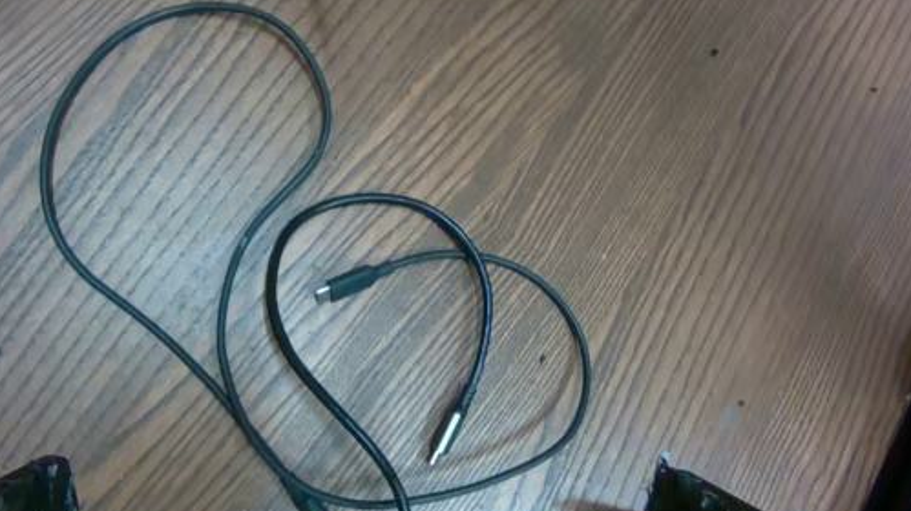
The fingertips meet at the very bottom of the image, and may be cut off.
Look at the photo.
Query: Suppose you drive the end effector forward by 10in. Would you still come up short of the small plug connector at pixel <355, 281>?
Result: nope
Query: How far sideways must you move the gripper to be aligned with the small plug connector at pixel <355, 281>, in inches? Just the number. Use signs: + is right.
Result: -0.3
